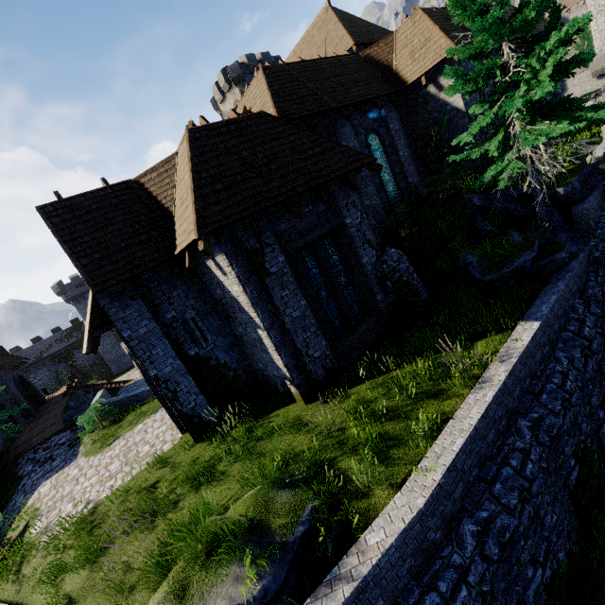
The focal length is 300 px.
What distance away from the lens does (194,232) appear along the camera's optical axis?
24.2ft

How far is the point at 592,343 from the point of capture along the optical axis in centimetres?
875

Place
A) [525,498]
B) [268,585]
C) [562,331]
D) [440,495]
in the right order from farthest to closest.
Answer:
[562,331]
[525,498]
[440,495]
[268,585]

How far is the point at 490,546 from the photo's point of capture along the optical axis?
550 cm

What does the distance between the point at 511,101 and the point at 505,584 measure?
12.2 meters

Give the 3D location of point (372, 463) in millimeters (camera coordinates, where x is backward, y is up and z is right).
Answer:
(-6500, -3463, 1513)

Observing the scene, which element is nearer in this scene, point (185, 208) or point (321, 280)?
point (185, 208)

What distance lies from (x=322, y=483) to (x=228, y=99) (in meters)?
42.6

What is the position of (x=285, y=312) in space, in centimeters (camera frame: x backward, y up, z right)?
(-893, -29, -52)

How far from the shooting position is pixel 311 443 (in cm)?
788

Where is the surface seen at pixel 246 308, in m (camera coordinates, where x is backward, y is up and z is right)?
(-8.97, -0.18, -1.67)

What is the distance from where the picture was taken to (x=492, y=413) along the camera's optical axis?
668cm

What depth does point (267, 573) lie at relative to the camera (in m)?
4.92

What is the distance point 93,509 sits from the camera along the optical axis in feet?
31.8

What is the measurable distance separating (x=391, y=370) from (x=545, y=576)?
514 cm

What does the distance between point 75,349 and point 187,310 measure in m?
53.5

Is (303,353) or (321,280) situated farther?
(321,280)

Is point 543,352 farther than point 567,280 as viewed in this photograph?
No

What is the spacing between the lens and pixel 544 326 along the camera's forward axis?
8.35 m

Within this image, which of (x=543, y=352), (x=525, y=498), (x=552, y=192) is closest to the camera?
(x=525, y=498)

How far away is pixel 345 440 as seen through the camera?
717cm

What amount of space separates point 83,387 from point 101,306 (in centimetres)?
2898

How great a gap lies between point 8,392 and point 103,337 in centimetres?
2606
